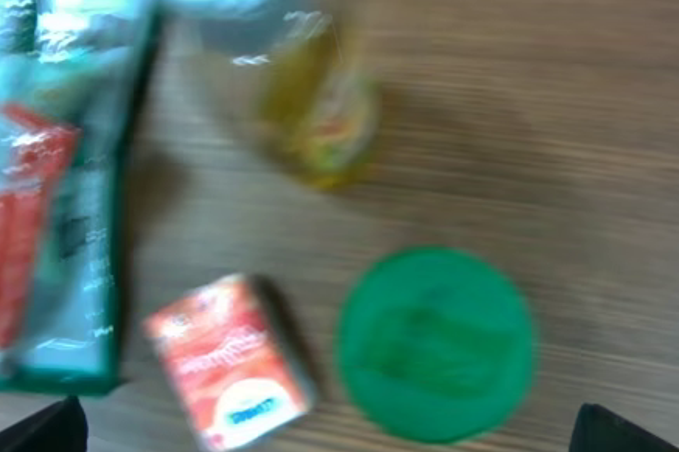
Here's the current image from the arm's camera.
Q: Up or down in the image to point at the bottle at (x=261, y=2)?
A) up
B) down
A: A
Q: From the wrist camera view, is the orange-red printed snack packet at (x=230, y=367) on the gripper's left side?
A) Yes
B) No
A: A
Q: Q: lateral offset of the bottle at (x=261, y=2) from the end effector's fingertips.
A) left: 36 mm
B) right: 36 mm
A: A
Q: How far forward is the bottle at (x=261, y=2), measured from the fingertips along where the gripper points?
A) 316 mm
B) 157 mm
C) 223 mm
D) 110 mm
A: C
Q: What is the forward (approach-axis) distance from the jaw tips to the orange-red printed snack packet at (x=230, y=367)?
A) 345 mm
B) 68 mm
C) 117 mm
D) 201 mm
A: C
